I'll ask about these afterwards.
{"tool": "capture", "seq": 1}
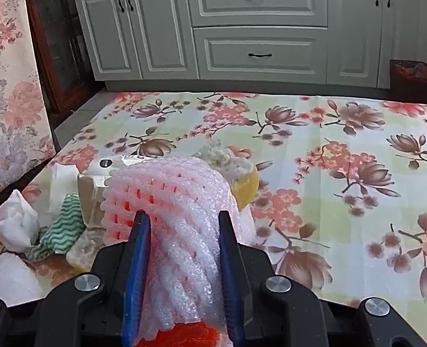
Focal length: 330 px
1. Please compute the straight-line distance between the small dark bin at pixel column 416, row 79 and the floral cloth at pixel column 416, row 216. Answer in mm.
Approx. 1314 mm
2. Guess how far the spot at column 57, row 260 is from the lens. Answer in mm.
Approx. 307 mm
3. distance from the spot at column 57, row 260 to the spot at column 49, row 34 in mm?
Approx. 2051 mm
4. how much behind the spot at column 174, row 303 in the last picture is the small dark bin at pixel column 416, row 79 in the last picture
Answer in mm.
Approx. 1182 mm
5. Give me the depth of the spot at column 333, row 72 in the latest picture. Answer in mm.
Approx. 1628 mm
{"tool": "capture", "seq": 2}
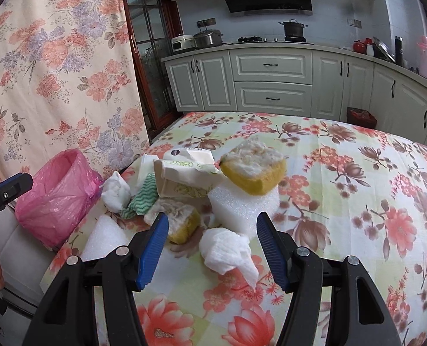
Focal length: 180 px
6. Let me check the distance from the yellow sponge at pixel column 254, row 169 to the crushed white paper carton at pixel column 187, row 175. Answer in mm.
Approx. 83 mm
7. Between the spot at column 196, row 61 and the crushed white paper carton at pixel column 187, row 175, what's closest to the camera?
The crushed white paper carton at pixel column 187, row 175
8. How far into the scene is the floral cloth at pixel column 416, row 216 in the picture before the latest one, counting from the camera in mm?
Approx. 299 mm
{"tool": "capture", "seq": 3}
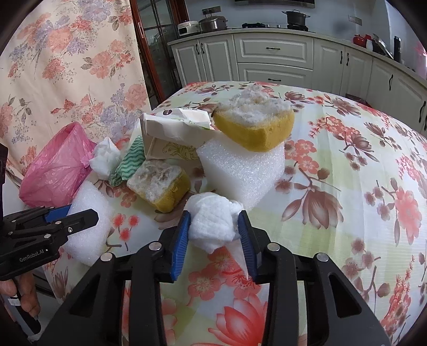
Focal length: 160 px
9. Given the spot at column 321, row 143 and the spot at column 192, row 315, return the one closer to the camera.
The spot at column 192, row 315
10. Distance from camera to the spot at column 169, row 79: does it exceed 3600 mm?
No
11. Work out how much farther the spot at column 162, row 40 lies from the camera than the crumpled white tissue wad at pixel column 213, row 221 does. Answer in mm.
Approx. 1403 mm
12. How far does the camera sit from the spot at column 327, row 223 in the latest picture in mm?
Approx. 127 mm
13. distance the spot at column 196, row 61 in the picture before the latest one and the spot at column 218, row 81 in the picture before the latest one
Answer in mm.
Approx. 311 mm
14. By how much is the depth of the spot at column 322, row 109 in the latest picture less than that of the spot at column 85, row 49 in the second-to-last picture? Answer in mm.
145 mm
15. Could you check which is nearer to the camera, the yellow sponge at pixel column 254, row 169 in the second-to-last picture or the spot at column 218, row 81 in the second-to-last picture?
The yellow sponge at pixel column 254, row 169 in the second-to-last picture
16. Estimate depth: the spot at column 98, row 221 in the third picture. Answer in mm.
Approx. 146 mm
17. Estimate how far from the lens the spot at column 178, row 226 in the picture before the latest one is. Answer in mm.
Approx. 202 mm
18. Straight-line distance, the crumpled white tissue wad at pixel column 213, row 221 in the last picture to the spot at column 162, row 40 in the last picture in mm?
Approx. 2369 mm
